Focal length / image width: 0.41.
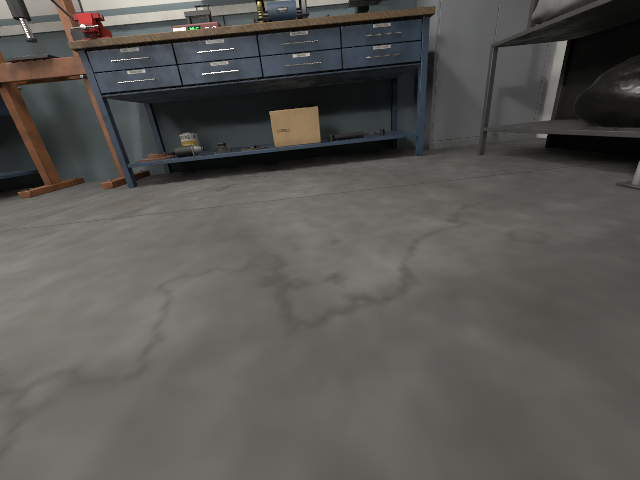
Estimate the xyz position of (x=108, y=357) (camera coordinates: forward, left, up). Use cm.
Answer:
(43.9, 33.6, -18.6)

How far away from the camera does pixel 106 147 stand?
98.12 inches

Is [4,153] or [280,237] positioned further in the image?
[4,153]

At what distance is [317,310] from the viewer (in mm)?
497

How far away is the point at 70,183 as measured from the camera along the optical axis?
239.6 centimetres

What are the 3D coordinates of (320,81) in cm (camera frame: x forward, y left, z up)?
(211.7, -0.4, 121.2)

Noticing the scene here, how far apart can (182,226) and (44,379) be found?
26.90 inches

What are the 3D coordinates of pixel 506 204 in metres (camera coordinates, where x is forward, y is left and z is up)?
(0.910, -0.613, 0.117)

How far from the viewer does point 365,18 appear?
167.7 centimetres

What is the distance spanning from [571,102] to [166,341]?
7.738 feet

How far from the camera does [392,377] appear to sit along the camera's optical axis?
0.36 meters

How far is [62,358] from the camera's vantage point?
44.8 centimetres

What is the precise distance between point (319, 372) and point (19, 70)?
2.91 m

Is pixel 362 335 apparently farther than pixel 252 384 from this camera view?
Yes

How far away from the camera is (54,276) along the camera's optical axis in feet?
2.42

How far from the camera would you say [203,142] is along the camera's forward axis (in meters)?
2.53

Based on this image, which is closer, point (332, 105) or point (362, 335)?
point (362, 335)

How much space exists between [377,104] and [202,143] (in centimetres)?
163.3

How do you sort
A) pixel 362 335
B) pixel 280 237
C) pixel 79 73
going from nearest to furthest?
1. pixel 362 335
2. pixel 280 237
3. pixel 79 73

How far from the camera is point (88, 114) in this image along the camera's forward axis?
2.38 metres

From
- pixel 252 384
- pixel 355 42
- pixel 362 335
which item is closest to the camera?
pixel 252 384

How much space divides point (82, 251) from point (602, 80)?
2.02 meters

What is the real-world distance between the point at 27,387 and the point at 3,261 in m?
0.77
